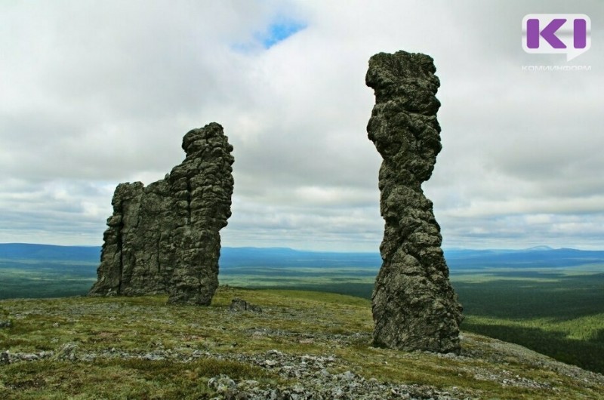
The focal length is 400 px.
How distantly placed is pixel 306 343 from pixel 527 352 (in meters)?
34.9

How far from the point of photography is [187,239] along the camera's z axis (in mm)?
69438

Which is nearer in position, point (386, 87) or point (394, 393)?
point (394, 393)

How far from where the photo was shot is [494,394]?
25.3 metres

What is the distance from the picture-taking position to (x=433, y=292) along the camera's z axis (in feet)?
135

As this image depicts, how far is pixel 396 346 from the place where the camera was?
4081 cm

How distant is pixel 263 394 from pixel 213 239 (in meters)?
51.4

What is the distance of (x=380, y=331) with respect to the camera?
4344cm

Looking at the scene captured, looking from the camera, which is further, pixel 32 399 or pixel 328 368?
pixel 328 368

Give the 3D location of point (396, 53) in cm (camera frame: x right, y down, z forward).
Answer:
(1198, -1857, 5022)

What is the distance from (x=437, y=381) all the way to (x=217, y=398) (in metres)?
15.1

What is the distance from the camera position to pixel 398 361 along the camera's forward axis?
3378cm

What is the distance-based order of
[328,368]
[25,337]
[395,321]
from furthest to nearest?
[395,321] > [25,337] > [328,368]

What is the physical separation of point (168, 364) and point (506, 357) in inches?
1404

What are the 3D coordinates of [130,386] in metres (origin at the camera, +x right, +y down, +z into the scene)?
(-9.35, 10.17, 21.70)

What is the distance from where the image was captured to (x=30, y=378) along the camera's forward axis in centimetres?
2216

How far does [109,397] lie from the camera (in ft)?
65.8

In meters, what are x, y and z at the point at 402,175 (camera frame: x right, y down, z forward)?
(11.71, -2.87, 46.50)

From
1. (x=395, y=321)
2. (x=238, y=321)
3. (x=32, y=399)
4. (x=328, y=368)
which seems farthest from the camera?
(x=238, y=321)

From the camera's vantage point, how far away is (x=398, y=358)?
35.3m

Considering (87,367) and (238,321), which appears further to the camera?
(238,321)

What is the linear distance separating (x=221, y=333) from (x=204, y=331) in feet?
5.54

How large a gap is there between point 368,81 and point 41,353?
43311 millimetres
